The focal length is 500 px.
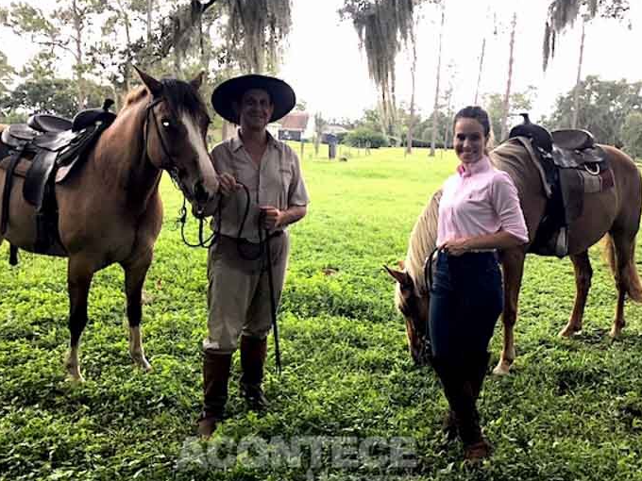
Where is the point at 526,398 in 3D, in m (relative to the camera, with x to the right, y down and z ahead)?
(1.18, 0.91, 2.93)

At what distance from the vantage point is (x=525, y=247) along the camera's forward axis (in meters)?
3.21

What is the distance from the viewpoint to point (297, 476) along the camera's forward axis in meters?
2.15

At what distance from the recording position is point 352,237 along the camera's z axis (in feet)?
24.9

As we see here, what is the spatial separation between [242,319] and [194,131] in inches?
35.5

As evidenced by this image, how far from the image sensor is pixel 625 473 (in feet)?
7.34

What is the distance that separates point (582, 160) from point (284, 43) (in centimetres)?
239

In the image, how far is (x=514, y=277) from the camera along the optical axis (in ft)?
10.6

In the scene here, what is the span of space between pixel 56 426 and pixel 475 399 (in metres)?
1.97

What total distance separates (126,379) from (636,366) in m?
3.27

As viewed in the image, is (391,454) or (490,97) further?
(490,97)

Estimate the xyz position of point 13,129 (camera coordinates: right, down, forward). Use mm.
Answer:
(-2116, -764, 3407)

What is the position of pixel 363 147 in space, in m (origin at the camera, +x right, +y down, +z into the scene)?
(2.95, -6.56, 35.29)

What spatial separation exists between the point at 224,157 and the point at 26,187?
1.46 metres

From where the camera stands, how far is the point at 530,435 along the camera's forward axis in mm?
2531

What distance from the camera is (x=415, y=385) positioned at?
3.02m

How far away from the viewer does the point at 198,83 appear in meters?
2.37

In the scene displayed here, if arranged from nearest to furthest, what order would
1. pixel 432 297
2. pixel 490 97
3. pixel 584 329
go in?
pixel 432 297 → pixel 584 329 → pixel 490 97

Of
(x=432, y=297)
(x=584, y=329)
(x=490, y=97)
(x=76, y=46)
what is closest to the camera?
(x=432, y=297)

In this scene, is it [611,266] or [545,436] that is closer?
[545,436]

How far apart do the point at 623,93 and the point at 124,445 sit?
44636 mm

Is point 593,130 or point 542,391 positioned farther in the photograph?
point 593,130

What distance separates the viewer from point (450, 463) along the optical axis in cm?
227
